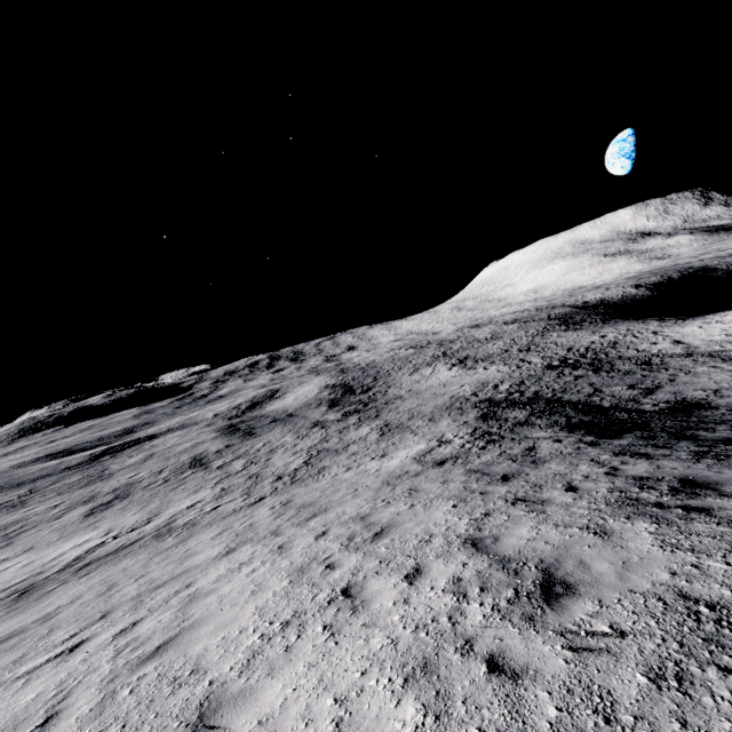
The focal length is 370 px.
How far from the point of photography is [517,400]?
27375 millimetres

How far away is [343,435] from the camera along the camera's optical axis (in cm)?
2934

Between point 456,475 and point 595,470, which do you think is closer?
point 595,470

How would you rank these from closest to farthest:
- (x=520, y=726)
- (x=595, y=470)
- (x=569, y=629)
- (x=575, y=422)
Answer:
(x=520, y=726)
(x=569, y=629)
(x=595, y=470)
(x=575, y=422)

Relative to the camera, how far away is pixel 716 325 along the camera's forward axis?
118 feet

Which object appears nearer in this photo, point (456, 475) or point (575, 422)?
point (456, 475)

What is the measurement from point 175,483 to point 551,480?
27.5 m

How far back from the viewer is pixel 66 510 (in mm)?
28250

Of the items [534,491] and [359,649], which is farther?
[534,491]

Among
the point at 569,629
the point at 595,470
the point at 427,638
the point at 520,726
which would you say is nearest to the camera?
the point at 520,726

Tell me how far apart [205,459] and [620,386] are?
34.5 m

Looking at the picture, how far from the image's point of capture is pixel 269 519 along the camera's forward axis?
41.4 feet

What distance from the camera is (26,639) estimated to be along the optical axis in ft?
27.6

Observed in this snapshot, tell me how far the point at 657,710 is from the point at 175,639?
6.38 m

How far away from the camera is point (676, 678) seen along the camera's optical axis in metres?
2.65

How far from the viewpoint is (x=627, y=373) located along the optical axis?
95.6 ft

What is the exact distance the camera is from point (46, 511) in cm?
2959

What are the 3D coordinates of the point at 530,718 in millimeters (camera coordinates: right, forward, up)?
(1182, 2635, -2540)

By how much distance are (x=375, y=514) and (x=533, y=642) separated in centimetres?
640

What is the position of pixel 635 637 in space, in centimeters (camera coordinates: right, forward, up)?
(231, 313, -233)

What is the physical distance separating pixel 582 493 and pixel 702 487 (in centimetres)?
179

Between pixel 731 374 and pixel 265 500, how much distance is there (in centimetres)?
2807

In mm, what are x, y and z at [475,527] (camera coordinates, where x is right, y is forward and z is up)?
(1988, 6660, -2945)
